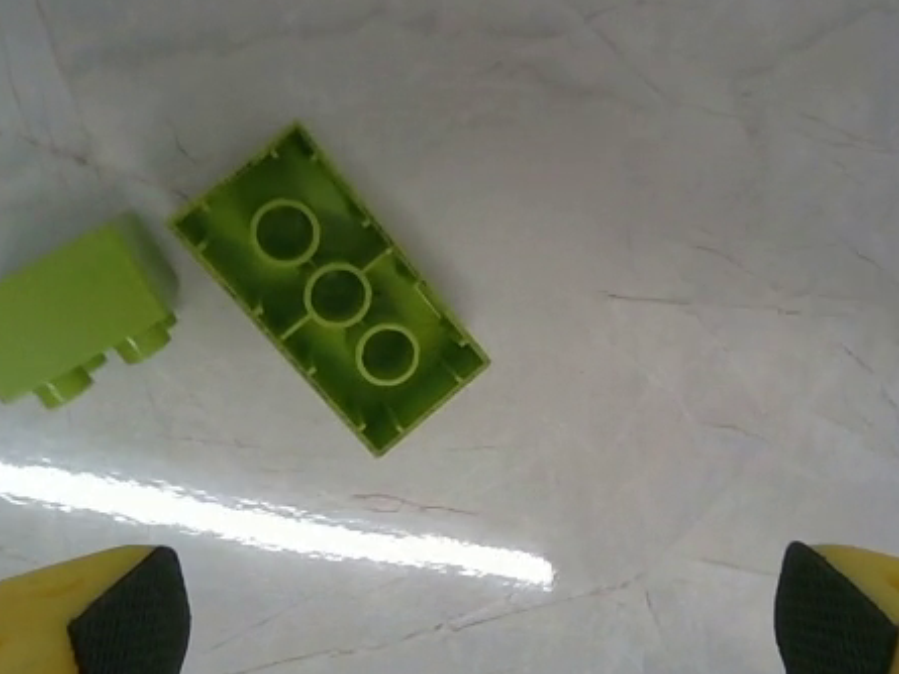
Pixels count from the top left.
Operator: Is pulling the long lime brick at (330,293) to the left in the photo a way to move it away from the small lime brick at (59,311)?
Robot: no
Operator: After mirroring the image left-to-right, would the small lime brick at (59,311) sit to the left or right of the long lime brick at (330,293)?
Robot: right
